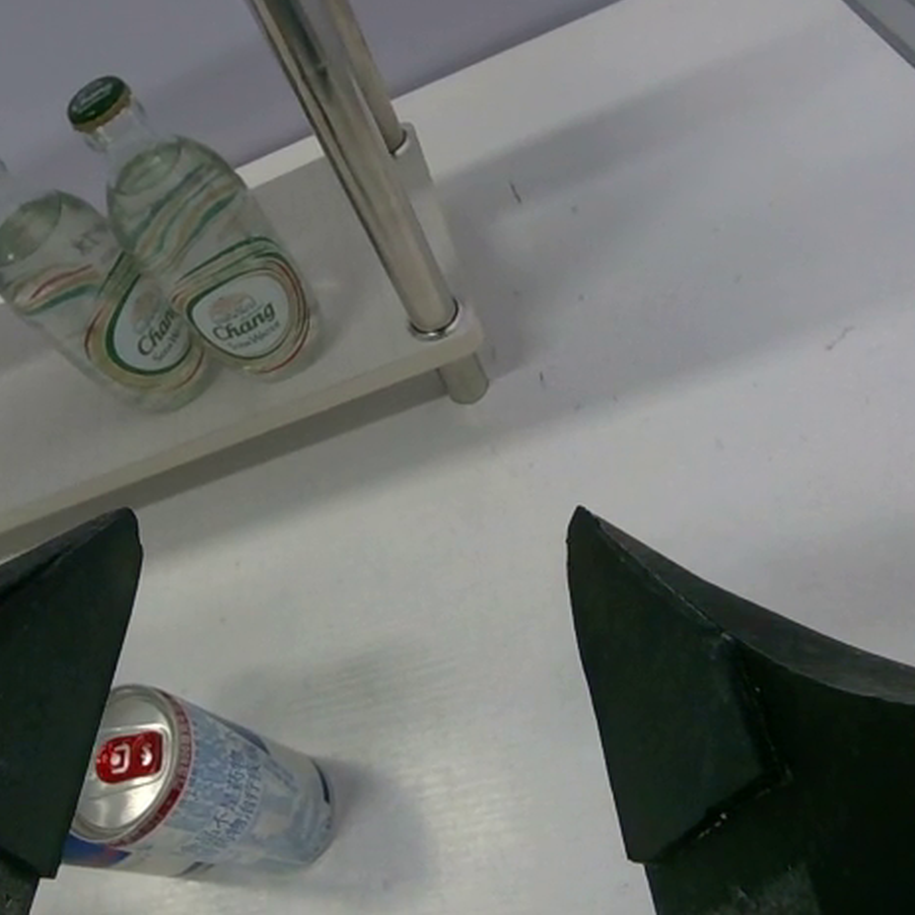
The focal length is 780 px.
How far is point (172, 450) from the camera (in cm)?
43.3
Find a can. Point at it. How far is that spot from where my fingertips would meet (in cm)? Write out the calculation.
Where the fingertips would meet: pixel (349, 533), depth ≈ 14.9 cm
Can: pixel (188, 795), depth ≈ 25.9 cm
Ahead = object depth − fingertip depth = 25.9 − 14.9 = 11.0 cm
Right of the fingertips ≈ -5.8 cm
Down from the fingertips ≈ 10.2 cm
Straight-line distance = √(ahead² + right² + down²) = √(11.0² + (-5.8)² + 10.2²) = 16.1 cm
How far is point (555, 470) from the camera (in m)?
0.41
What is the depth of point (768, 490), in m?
0.36
